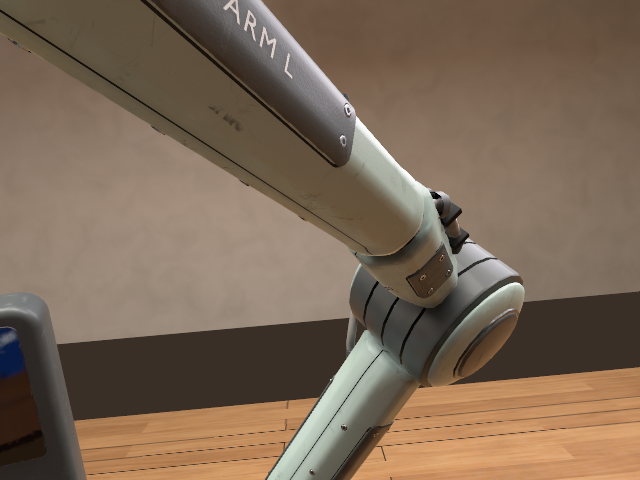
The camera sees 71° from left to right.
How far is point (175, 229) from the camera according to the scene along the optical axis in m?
4.693

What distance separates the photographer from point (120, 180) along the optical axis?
462.7 centimetres

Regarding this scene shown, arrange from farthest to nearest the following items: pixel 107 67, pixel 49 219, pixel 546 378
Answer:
pixel 49 219
pixel 546 378
pixel 107 67

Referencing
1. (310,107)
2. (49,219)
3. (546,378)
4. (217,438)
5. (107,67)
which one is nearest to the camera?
(107,67)

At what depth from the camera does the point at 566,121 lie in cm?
471.1

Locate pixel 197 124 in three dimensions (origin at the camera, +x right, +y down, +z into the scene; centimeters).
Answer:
(-2.7, -2.6, 9.9)

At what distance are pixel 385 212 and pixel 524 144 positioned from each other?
5134mm

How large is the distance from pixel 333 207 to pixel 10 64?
561.6 centimetres

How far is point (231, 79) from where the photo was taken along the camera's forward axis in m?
0.094

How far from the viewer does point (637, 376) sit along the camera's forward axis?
9.553ft

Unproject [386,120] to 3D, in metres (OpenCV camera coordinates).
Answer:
(0.691, -1.242, 4.652)

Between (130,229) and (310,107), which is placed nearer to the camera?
(310,107)

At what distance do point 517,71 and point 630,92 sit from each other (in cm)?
123.0

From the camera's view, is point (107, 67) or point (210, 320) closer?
point (107, 67)

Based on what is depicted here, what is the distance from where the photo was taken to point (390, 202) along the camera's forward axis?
0.156 m

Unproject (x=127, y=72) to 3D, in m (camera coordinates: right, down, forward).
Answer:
(-0.036, -0.031, 0.084)

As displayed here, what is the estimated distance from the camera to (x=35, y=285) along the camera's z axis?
15.433 ft

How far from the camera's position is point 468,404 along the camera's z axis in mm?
2731

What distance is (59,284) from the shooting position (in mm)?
4711

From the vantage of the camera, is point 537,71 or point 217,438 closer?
point 217,438

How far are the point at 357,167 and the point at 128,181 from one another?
4.951 meters

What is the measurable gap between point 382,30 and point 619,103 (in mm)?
2614

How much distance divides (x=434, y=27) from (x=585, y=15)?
5.155ft
